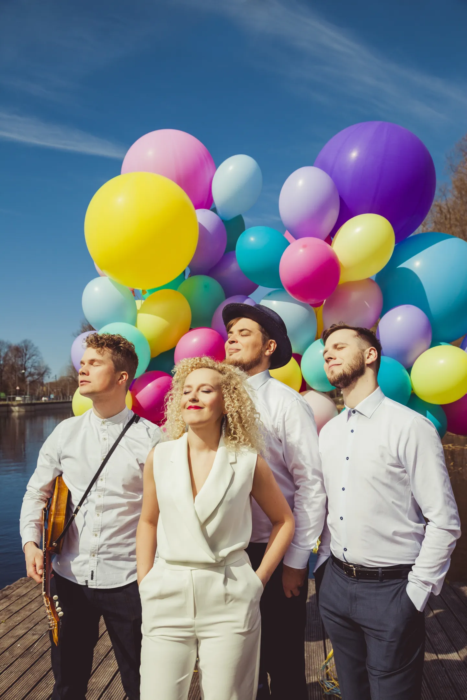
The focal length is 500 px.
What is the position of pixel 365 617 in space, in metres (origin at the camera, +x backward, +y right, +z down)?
(-1.80, 0.48, 0.97)

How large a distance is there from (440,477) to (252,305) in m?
1.12

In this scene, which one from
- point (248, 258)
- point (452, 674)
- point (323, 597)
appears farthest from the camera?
point (248, 258)

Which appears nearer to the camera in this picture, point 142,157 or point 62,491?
point 62,491

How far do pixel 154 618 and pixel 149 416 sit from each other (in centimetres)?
200

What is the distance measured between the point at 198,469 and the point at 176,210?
203cm

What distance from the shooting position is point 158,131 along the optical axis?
4.08m

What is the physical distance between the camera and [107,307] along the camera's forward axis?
3.76 m

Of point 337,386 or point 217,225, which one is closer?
point 337,386

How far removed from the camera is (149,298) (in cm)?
371

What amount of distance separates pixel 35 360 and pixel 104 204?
70.4 metres

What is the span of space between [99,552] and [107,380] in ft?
2.36

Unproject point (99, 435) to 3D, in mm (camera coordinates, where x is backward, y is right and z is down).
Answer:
(-2217, -599, 381)

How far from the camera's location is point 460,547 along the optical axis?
19.5 feet

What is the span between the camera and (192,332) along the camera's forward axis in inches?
139

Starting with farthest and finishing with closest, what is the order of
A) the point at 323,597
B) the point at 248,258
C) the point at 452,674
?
the point at 248,258, the point at 452,674, the point at 323,597

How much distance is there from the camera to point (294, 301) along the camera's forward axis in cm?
370

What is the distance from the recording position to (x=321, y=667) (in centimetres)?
296

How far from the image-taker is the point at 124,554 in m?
2.06

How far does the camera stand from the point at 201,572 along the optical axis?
64.5 inches

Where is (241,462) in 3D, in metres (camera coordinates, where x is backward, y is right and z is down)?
(-1.78, 0.03, 0.40)

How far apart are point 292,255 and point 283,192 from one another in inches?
26.5

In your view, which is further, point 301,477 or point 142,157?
point 142,157
